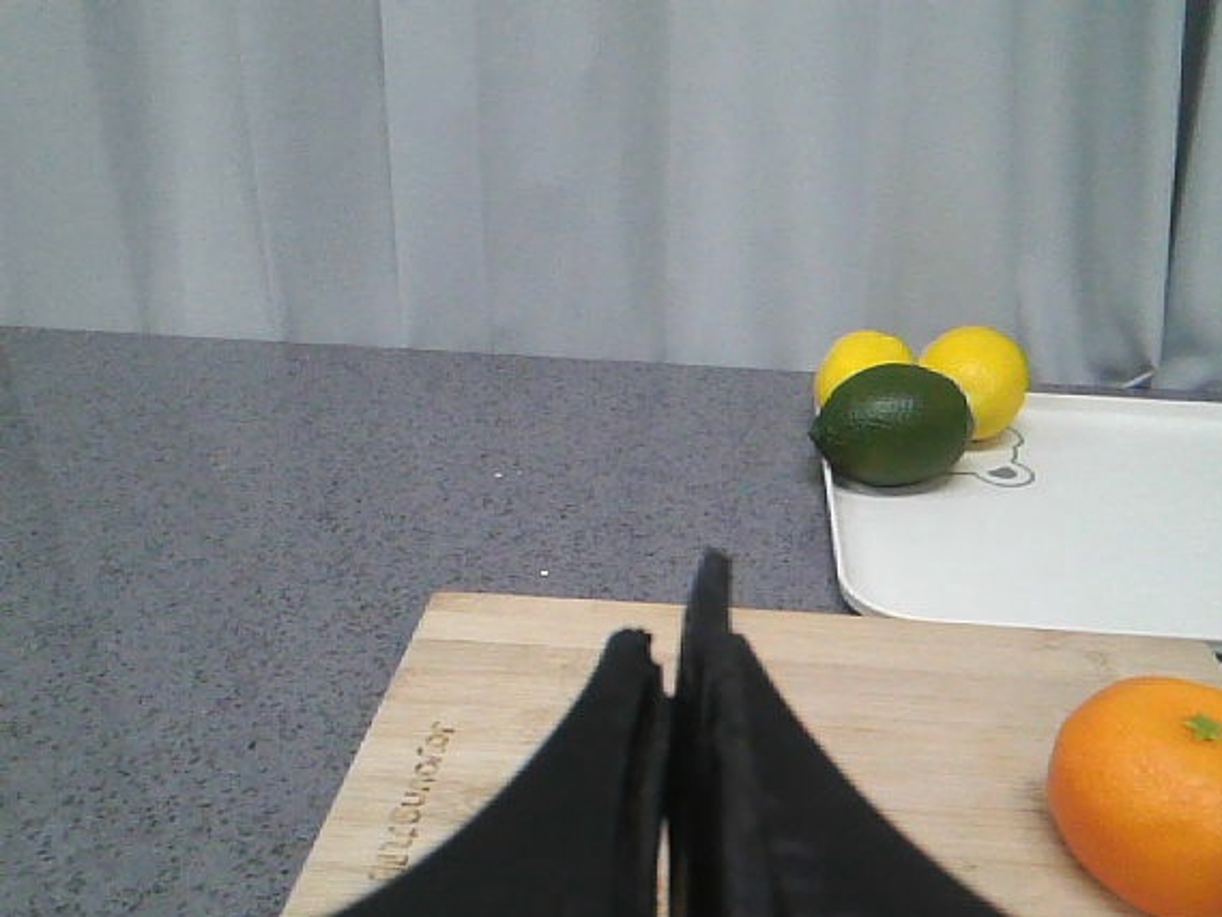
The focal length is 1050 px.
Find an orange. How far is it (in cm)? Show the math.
Location: (1182, 789)
Endpoints: (1154, 915), (1211, 688)
Span in pixels = √((1211 − 1154)² + (915 − 688)²) = 234 px
Physical span ≈ 6.9 cm
Distance from the camera = focal length × physical span ÷ span in pixels = 1050 × 6.9 ÷ 234 = 31.0 cm
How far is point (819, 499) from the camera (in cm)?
57.5
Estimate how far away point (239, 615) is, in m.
0.460
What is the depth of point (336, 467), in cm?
58.7
